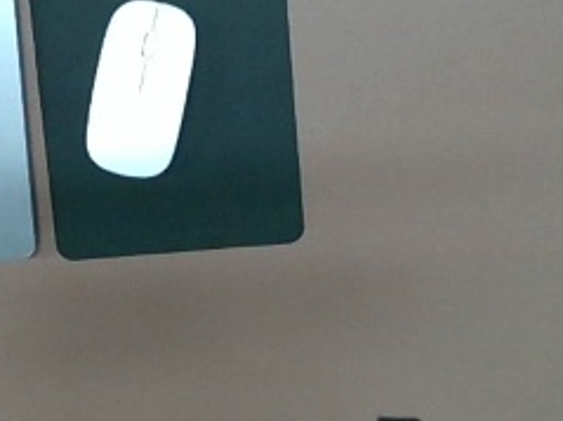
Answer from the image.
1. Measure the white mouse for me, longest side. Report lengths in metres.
0.113 m
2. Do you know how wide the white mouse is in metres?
0.057 m
